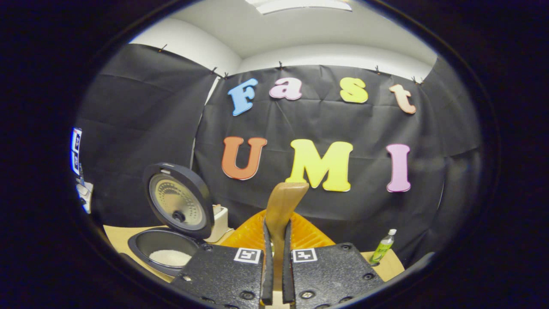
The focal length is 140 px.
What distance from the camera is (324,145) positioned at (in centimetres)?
74.2

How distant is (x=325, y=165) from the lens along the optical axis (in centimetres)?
71.2

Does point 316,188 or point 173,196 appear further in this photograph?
point 316,188

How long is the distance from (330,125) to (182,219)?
0.844 metres

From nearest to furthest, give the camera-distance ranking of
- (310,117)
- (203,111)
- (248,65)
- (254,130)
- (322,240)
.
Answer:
(322,240), (310,117), (254,130), (203,111), (248,65)

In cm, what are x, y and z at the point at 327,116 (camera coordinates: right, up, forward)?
(31.2, 27.1, 76.2)

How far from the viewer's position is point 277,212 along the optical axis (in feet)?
0.364

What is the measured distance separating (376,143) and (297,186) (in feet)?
2.477

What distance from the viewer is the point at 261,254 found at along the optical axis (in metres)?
0.065

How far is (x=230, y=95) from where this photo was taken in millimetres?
1005

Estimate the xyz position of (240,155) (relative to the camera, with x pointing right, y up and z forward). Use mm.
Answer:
(-216, 8, 865)

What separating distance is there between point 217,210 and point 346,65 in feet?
4.748

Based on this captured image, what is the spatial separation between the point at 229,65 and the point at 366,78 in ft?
6.446

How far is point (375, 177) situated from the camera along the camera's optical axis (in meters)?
0.586

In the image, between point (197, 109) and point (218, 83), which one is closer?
point (197, 109)

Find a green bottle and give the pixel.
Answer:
[381, 245]

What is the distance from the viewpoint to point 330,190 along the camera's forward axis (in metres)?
0.665

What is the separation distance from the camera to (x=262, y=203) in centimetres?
75.5
